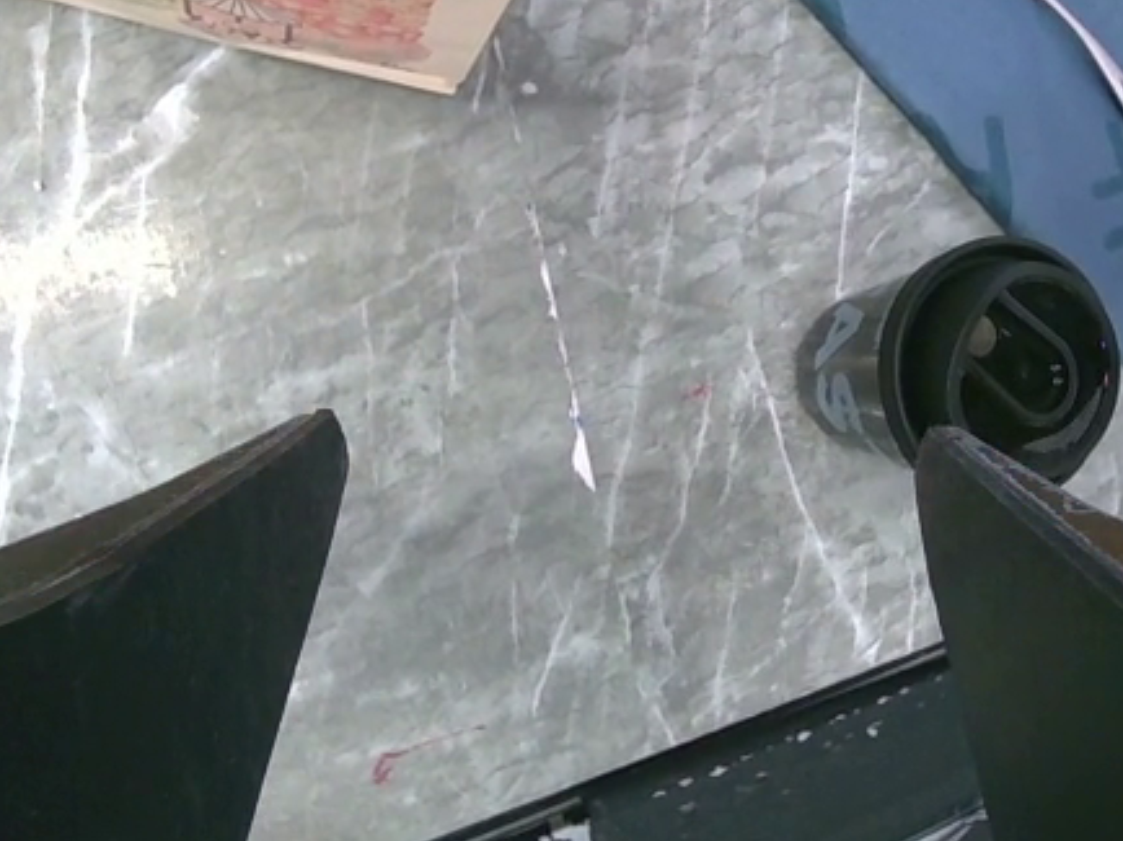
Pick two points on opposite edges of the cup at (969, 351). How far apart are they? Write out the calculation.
Physical size ~ 12.4 cm
Opposite edges: (805, 334), (1119, 368)
Apparent size = sqrt((1119 - 805)**2 + (368 - 334)**2) = 316 px
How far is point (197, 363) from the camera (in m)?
0.33
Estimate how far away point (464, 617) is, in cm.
36.0
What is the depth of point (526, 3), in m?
0.38
